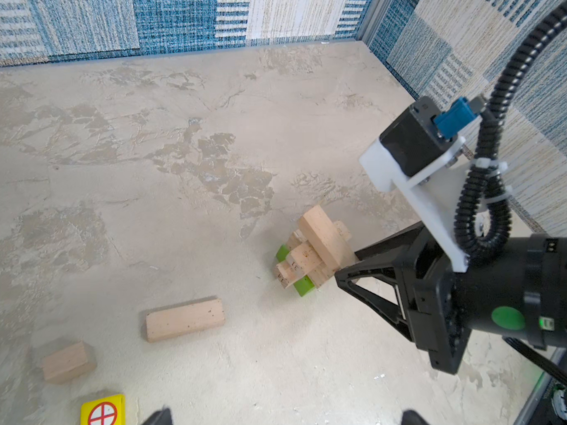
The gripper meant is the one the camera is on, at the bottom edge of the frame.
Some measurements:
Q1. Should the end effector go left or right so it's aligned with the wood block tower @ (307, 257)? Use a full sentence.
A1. To center on the wood block tower @ (307, 257), the arm must translate right.

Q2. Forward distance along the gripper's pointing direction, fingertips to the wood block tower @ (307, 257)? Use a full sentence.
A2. Measured along the approach axis, the fingertips are short of the wood block tower @ (307, 257) by 6.8 in.

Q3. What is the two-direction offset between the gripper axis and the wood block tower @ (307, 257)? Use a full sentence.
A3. In the gripper frame, pointing the fingers straight at the wood block tower @ (307, 257) calls for a shift of 0.9 in to the right and 1.9 in down.

